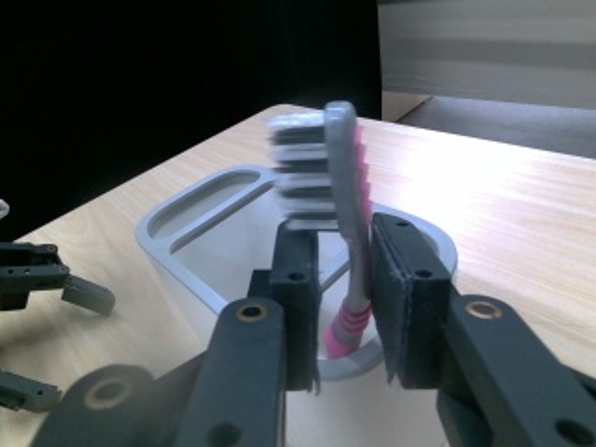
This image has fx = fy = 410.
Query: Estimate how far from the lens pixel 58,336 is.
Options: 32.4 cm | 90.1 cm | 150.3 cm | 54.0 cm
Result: 32.4 cm
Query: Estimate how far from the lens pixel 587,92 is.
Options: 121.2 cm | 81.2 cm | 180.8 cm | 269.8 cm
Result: 121.2 cm
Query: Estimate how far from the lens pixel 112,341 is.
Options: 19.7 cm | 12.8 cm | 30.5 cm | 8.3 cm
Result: 30.5 cm
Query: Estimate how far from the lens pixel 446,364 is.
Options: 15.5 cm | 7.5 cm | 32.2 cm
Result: 7.5 cm
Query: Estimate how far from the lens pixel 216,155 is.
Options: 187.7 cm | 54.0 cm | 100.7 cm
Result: 54.0 cm
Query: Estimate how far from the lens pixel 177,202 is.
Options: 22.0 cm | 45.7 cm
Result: 22.0 cm
